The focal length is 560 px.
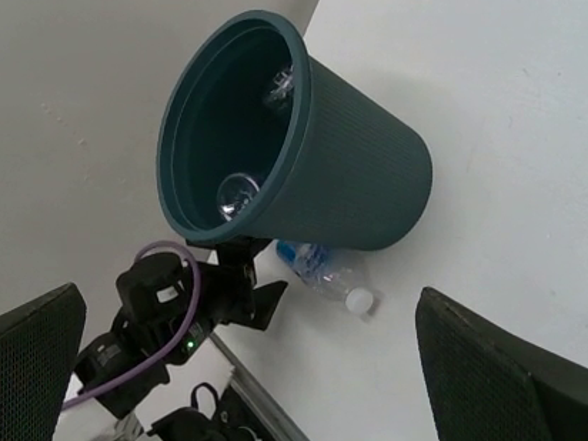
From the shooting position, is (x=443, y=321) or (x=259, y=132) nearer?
(x=443, y=321)

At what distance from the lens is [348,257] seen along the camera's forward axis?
0.715 m

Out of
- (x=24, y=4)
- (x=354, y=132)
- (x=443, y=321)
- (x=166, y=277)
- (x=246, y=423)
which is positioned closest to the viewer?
(x=443, y=321)

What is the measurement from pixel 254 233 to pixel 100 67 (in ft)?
1.252

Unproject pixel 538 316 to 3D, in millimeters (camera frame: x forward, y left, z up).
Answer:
(530, -230, -90)

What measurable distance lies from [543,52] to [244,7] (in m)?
0.444

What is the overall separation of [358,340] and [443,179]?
0.214 m

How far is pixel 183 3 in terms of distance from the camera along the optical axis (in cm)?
78.2

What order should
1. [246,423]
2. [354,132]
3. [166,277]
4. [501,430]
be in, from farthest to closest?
[246,423] → [166,277] → [354,132] → [501,430]

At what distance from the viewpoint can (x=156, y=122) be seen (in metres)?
0.831

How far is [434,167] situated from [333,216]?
16.4cm

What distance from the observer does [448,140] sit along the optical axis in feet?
2.110

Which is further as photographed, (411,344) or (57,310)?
(411,344)

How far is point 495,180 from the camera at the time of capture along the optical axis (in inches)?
23.26

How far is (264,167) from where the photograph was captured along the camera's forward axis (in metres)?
0.684

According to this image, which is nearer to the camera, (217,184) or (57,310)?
(57,310)

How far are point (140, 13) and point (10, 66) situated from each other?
184 mm

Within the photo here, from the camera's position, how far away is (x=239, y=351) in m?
0.832

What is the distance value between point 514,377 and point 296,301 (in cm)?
68.5

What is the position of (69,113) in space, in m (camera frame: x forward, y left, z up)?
(0.748, 0.306, 0.145)

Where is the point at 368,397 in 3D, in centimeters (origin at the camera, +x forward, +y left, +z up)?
(64.7, -8.6, -20.5)

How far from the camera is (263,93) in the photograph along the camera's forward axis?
644mm

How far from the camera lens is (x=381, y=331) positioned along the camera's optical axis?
65.5cm
